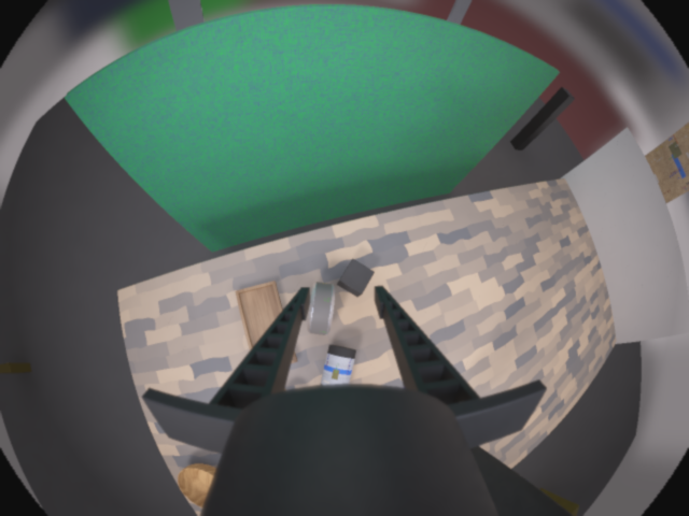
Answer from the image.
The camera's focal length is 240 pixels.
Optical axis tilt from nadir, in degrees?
18 deg
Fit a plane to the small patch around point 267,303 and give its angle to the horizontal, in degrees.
0 deg
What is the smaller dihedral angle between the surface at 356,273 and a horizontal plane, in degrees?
0 deg
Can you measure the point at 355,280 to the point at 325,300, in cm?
8 cm
